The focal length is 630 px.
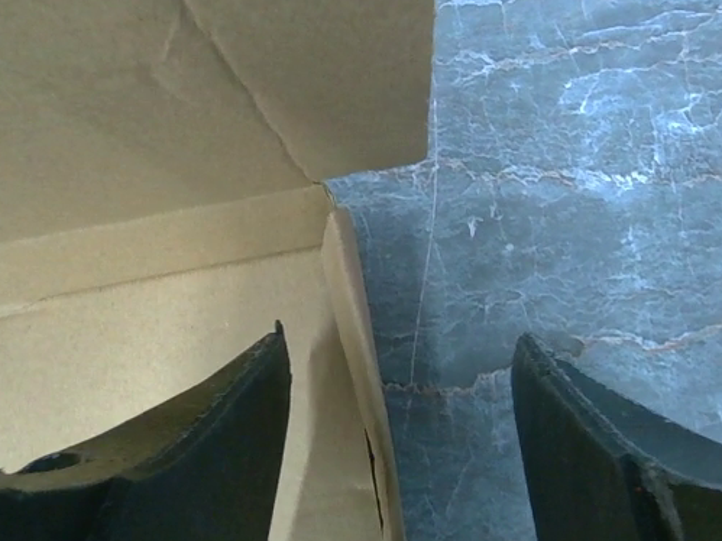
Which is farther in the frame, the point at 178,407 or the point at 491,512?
the point at 491,512

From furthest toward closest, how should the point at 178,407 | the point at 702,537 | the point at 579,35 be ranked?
1. the point at 579,35
2. the point at 178,407
3. the point at 702,537

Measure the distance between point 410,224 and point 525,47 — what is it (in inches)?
2.54

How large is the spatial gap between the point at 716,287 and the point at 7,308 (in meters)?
0.20

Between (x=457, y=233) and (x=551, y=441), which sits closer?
(x=551, y=441)

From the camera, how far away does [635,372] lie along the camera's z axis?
6.30 inches

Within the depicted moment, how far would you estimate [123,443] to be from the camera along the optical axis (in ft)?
0.28

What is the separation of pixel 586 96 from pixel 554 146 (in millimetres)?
18

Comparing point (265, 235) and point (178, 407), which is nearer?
point (178, 407)

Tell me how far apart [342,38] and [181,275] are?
109 mm

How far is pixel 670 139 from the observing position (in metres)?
0.17

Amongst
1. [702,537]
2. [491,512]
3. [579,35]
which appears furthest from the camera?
[579,35]

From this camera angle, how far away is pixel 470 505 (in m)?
0.16

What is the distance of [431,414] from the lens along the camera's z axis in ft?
0.54

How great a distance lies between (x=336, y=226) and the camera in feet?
0.57

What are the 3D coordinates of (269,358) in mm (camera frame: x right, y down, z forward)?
(-18, 18, 128)

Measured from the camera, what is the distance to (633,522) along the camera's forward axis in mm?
69

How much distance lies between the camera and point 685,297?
0.533 ft

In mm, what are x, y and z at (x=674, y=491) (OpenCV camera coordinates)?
(31, 22, 59)

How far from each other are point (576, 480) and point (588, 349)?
0.253 feet

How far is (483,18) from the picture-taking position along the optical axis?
0.610ft

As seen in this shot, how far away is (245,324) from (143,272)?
0.03 metres

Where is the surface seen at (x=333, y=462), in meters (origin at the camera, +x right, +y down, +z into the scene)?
(-0.007, 0.050, 0.164)
